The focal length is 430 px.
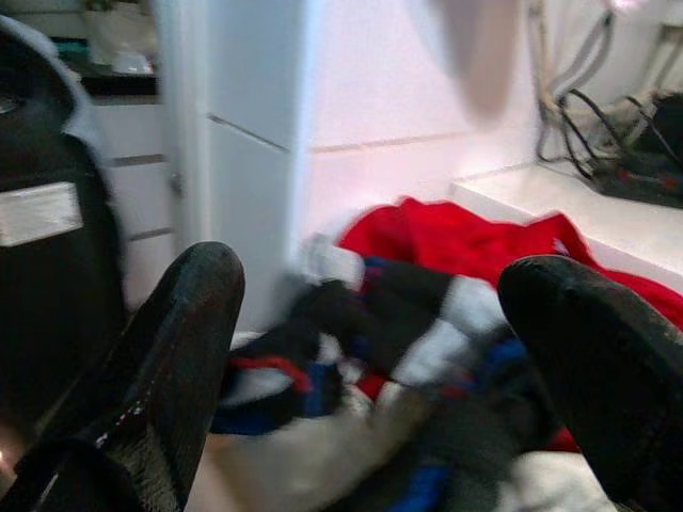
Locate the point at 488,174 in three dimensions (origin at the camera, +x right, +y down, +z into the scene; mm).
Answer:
(177, -92, 517)

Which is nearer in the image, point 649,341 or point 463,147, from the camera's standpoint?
point 649,341

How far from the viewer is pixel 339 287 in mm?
240

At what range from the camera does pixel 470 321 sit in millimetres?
218

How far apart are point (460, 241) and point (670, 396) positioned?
24.6 centimetres

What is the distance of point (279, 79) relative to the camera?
0.304 meters

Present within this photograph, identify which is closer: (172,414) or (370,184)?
(172,414)

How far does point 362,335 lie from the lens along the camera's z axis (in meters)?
0.228

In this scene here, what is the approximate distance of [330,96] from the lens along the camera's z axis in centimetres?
30.0

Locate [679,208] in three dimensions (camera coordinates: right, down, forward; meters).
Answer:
(0.391, -0.049, 0.494)

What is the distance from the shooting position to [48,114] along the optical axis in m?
0.380

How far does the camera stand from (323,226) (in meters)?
0.357

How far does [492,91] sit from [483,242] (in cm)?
21.1

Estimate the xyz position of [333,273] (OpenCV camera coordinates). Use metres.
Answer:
(-0.004, 0.013, 0.246)

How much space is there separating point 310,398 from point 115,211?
1.162 ft

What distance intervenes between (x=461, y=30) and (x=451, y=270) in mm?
223

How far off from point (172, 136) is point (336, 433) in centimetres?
32.9

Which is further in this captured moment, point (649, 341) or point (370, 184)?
point (370, 184)

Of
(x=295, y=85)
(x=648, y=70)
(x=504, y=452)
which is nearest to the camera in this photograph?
(x=504, y=452)

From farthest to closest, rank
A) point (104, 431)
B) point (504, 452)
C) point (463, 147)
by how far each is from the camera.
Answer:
point (463, 147) → point (504, 452) → point (104, 431)

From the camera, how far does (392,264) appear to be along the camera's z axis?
25.6 centimetres

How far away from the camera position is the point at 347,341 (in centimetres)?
22.8
